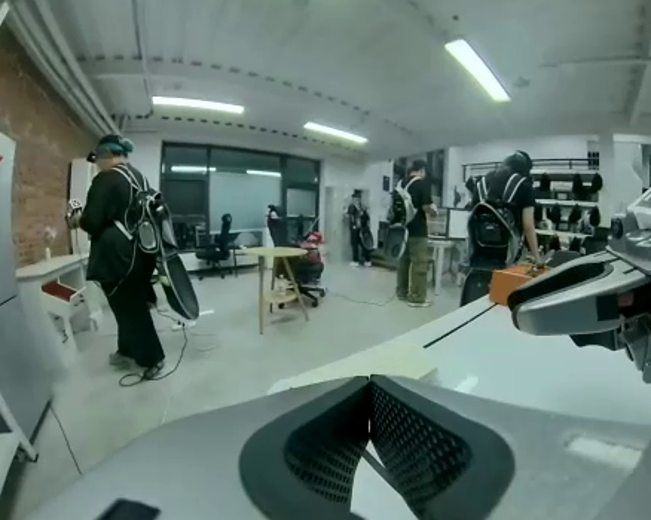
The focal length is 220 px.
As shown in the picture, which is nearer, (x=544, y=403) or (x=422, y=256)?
(x=544, y=403)

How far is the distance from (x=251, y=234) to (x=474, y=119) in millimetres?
4567

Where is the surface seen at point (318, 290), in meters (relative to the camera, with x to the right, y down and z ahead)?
(-0.093, 0.399, 2.944)

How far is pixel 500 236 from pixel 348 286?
8.225 ft

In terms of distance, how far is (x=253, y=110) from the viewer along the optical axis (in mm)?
3422

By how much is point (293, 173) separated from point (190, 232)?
8.259 feet

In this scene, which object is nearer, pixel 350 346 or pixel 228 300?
pixel 350 346

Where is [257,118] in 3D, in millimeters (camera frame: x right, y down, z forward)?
(-1301, -2546, 3713)

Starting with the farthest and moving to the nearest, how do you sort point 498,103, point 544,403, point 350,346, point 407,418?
point 498,103, point 350,346, point 544,403, point 407,418

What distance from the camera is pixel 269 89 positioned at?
8.540 feet

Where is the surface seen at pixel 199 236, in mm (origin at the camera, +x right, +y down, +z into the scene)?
(-2468, -446, 4257)

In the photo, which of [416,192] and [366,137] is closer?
[416,192]

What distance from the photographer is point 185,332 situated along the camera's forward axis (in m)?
1.953

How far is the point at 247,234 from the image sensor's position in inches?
171.32

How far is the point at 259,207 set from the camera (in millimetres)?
4791

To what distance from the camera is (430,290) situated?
3.107 m

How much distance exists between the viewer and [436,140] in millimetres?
3762

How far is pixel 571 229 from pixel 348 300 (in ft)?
10.283

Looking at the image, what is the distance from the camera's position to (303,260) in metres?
2.758

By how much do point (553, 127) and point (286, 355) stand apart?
474.8 cm

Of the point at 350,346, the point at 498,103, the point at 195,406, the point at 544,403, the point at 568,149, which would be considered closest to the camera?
the point at 544,403

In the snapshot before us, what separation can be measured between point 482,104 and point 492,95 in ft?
2.884

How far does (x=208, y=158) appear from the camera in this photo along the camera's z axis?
163.79 inches
